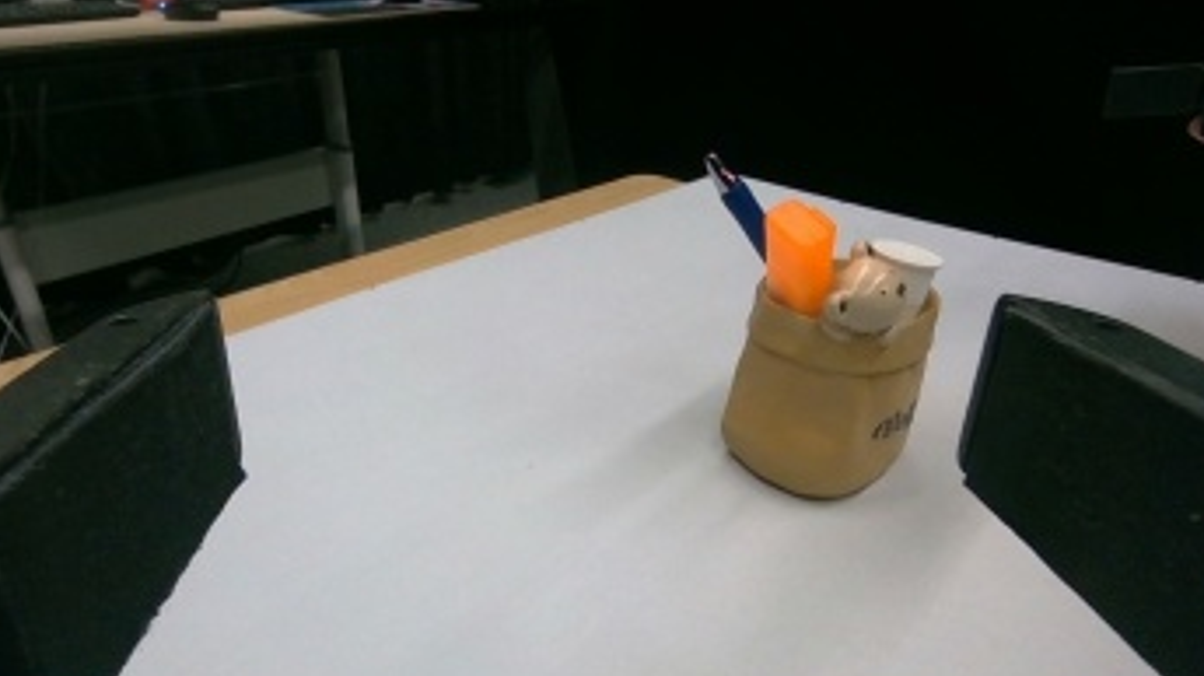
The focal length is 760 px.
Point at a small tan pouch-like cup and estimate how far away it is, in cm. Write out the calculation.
Position in the image: (824, 397)
Edge pixels: (741, 360), (914, 406)
Size in the image = √((914 − 741)² + (406 − 360)²) = 179 px
Actual size ≈ 7.0 cm
Depth = focal length × actual size ÷ size in the image = 760 × 7.0 ÷ 179 = 29.7 cm
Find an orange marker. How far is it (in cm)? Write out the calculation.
Position in the image: (796, 225)
Edge pixels: (801, 204), (801, 313)
Size in the image = 313 − 204 = 109 px
Actual size ≈ 4.1 cm
Depth = focal length × actual size ÷ size in the image = 760 × 4.1 ÷ 109 = 28.6 cm
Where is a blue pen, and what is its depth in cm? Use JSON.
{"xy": [747, 208], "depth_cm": 31.3}
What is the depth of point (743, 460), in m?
0.331
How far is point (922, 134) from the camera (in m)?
1.047
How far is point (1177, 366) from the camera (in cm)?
7.5
